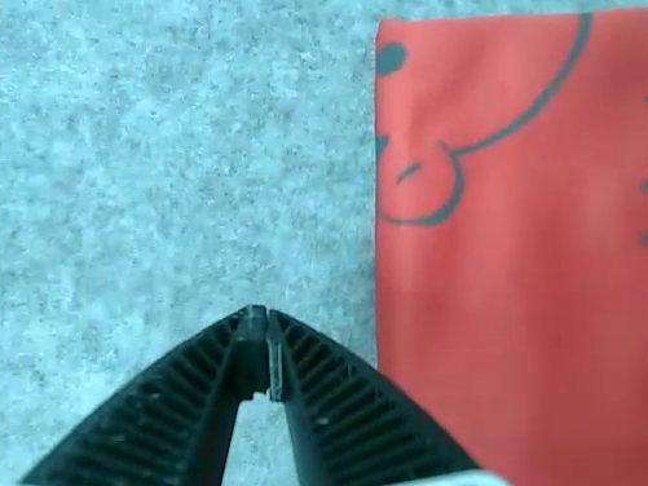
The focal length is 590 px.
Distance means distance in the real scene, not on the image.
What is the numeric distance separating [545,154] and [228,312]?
0.098 m

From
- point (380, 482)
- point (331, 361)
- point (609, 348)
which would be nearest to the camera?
point (380, 482)

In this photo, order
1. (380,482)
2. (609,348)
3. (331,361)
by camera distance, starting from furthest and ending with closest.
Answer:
(609,348) → (331,361) → (380,482)

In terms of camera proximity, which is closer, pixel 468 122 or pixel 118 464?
pixel 118 464

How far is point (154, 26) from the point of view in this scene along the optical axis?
0.170 meters

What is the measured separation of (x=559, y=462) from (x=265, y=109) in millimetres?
122

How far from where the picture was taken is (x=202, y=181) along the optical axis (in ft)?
0.552

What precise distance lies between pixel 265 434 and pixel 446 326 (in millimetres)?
59

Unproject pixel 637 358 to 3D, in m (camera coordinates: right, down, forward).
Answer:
(0.080, 0.029, 0.158)

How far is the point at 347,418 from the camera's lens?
95mm

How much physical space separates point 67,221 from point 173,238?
32 millimetres

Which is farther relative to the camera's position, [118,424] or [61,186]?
[61,186]

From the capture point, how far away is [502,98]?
0.546ft

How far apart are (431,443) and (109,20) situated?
14.8 cm

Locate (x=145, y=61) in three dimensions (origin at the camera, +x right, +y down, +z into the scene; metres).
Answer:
(-0.053, -0.054, 0.169)

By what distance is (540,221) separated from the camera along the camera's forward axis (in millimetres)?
159

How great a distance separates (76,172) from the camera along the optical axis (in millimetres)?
169

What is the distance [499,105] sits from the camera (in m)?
0.166

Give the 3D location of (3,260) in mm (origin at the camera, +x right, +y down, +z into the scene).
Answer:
(-94, 5, 168)

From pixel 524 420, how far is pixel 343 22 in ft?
0.390

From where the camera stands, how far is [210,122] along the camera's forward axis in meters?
0.169

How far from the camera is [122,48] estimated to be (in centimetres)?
17.0
